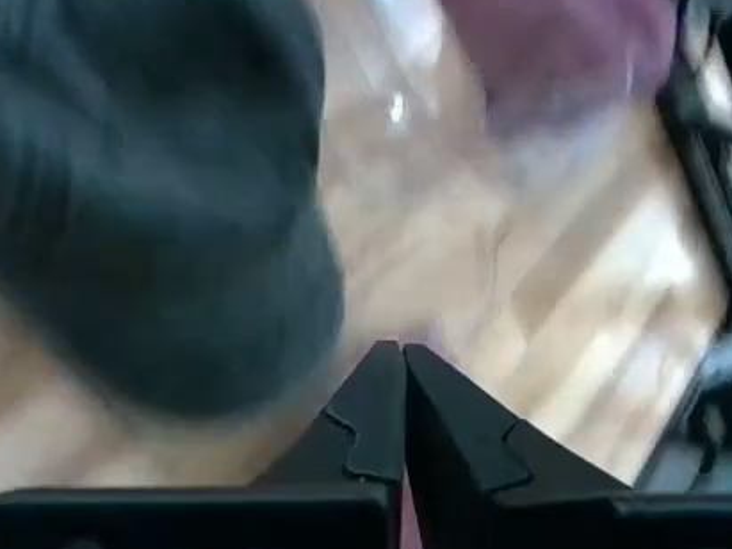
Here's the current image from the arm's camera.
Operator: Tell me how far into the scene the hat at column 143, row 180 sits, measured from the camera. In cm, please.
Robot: 17.4 cm
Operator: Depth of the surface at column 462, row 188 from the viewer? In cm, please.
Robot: 40.8 cm
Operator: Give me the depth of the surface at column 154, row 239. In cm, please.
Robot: 18.1 cm
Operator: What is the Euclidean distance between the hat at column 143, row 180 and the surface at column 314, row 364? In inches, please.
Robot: 5.7 in
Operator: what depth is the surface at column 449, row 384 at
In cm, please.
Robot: 8.6 cm
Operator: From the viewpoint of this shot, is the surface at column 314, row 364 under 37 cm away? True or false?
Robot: true
